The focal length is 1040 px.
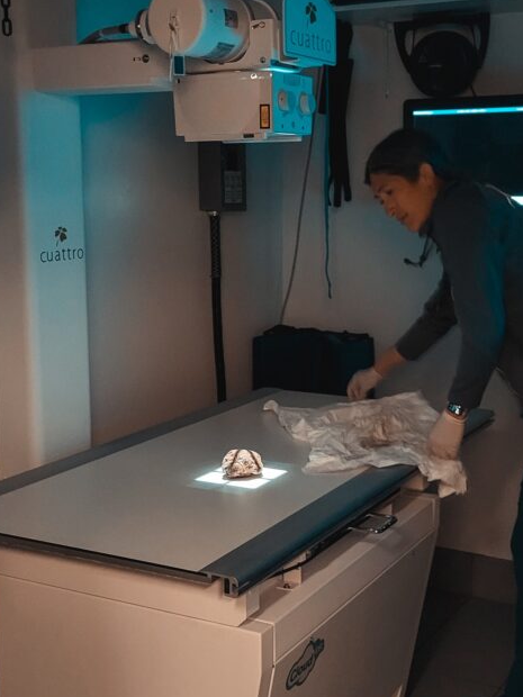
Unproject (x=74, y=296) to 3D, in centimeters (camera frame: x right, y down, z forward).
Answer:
(-42, -12, 237)

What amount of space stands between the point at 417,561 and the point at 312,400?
22.6 inches

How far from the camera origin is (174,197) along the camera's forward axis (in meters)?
3.01

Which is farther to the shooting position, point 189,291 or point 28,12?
point 189,291

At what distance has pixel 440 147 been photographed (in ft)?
7.24

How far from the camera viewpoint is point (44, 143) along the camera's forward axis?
88.7 inches

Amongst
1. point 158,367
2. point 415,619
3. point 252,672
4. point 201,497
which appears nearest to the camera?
point 252,672

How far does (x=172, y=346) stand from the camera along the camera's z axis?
305 centimetres

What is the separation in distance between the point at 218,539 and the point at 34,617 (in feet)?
1.30

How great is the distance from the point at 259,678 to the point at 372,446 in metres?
0.76

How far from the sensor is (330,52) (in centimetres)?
211

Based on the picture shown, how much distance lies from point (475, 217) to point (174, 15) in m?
0.71

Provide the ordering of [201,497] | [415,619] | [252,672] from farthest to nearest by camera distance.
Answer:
[415,619]
[201,497]
[252,672]

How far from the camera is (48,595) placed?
1.89 m

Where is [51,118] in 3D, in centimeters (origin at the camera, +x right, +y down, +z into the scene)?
(-45, -50, 226)

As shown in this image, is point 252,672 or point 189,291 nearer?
point 252,672

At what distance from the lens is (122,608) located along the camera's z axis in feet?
5.95

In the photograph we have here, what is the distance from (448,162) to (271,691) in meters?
1.14

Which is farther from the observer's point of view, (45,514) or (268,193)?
(268,193)

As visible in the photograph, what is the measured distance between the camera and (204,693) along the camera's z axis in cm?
178

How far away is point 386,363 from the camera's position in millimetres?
2661

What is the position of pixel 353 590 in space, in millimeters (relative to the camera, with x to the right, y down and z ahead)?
(182, 479, 2048)

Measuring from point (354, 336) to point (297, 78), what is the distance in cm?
139
